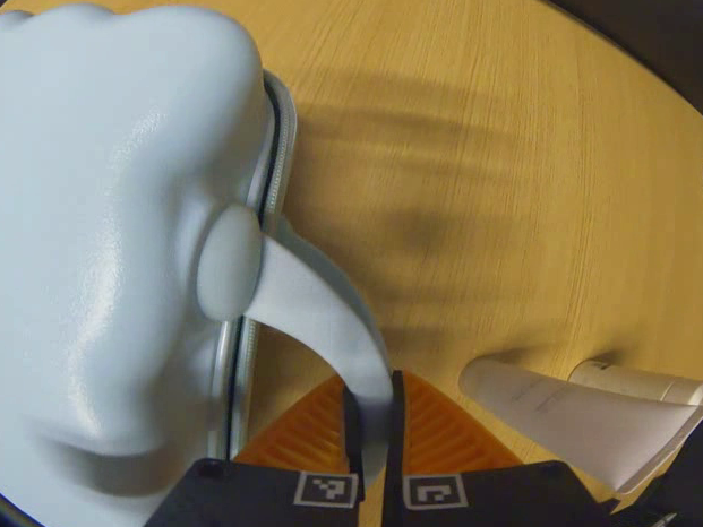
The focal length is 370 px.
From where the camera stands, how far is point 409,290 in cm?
26.6

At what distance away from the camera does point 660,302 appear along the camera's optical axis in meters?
0.339

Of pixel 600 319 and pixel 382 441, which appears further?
pixel 600 319

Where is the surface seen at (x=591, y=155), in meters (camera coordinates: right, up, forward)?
(0.260, 0.129, 0.315)

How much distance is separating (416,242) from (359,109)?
0.408 feet

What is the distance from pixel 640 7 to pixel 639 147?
0.714 feet

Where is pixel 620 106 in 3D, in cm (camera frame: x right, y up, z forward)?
(34.7, 22.4, 33.0)

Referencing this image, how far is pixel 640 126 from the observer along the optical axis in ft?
1.110

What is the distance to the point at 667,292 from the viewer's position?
0.343 m

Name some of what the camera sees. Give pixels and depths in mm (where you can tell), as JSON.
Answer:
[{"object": "pale blue curved handle strap", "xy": [323, 313]}, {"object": "light wooden table", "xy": [498, 144], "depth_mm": 284}]

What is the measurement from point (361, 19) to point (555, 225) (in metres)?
0.285

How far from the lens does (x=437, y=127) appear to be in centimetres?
26.9

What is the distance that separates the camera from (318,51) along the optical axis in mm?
246

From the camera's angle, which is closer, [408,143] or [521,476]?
[521,476]

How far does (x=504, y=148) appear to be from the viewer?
0.285 meters

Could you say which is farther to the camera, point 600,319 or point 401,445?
point 600,319

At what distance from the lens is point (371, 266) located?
0.261 metres

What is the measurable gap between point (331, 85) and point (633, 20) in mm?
402
